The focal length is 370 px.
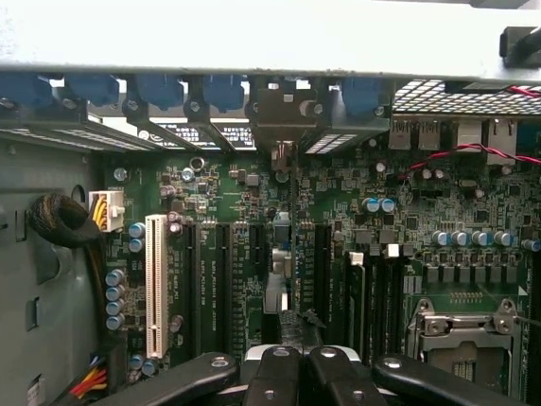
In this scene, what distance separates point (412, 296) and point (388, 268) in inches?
1.07

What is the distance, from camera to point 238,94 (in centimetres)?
11.5

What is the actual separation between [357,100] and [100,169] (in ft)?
0.596

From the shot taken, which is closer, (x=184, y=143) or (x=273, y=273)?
(x=273, y=273)

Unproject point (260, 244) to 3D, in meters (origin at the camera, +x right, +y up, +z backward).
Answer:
(-0.006, -0.026, -0.232)

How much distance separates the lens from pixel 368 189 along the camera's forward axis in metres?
0.234

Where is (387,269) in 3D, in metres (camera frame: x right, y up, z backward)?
(0.073, -0.042, -0.231)

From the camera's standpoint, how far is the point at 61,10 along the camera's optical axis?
8.1 centimetres

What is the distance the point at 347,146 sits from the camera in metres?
0.181

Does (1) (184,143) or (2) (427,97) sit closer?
(2) (427,97)

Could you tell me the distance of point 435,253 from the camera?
0.236 meters

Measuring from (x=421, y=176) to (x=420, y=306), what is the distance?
3.29 inches

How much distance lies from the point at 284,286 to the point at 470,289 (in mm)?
140

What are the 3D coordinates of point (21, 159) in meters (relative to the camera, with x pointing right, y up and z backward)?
(-0.111, 0.019, -0.167)

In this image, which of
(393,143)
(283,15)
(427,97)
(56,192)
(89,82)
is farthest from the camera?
(393,143)

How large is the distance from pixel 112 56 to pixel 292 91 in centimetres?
5.6

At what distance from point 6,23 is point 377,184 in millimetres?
199

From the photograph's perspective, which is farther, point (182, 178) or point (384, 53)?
point (182, 178)

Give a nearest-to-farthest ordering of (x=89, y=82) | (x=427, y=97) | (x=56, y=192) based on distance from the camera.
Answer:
(x=89, y=82) → (x=427, y=97) → (x=56, y=192)

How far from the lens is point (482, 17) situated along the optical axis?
82 millimetres

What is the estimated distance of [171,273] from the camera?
235 mm

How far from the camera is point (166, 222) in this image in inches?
9.05

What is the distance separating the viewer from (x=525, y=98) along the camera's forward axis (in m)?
0.161
